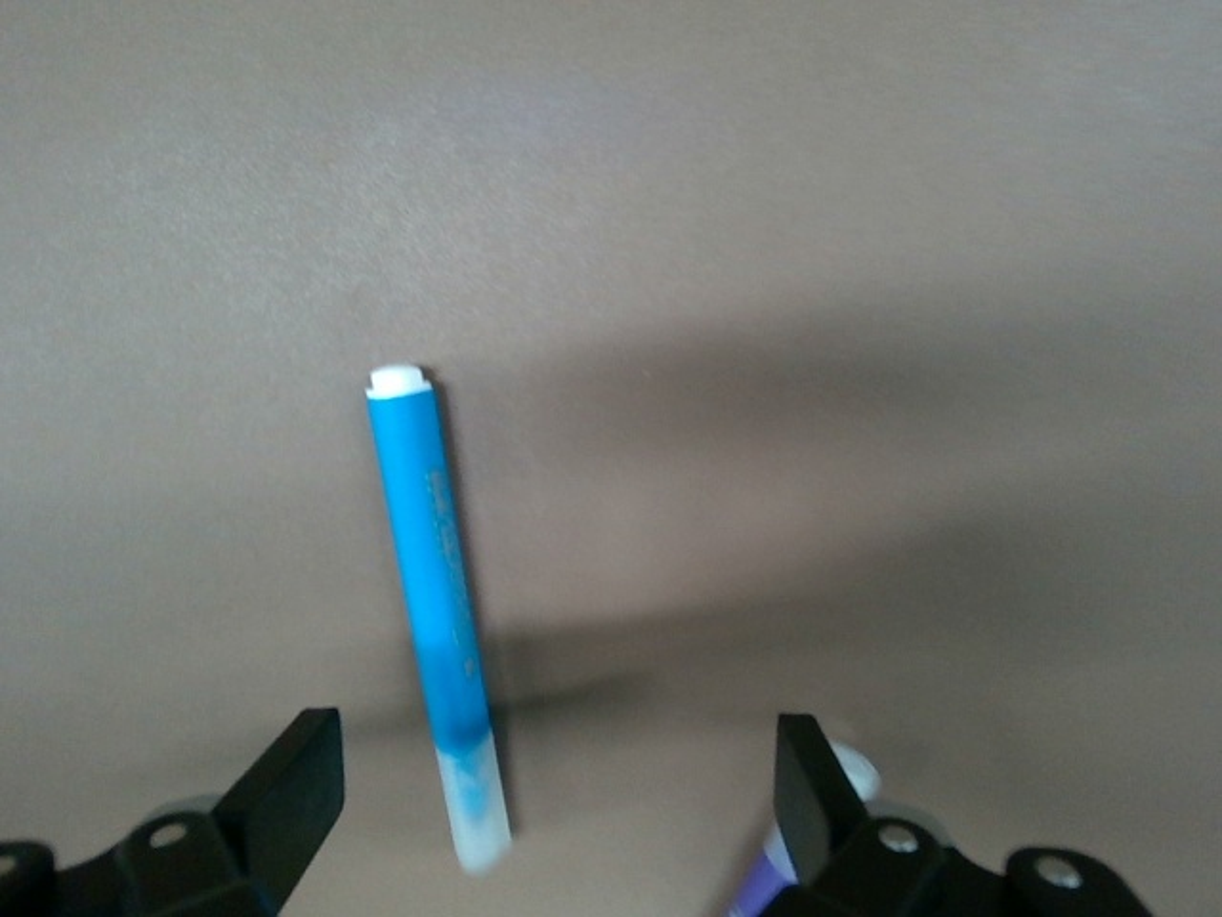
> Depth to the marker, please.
184 millimeters
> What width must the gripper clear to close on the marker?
16 millimeters
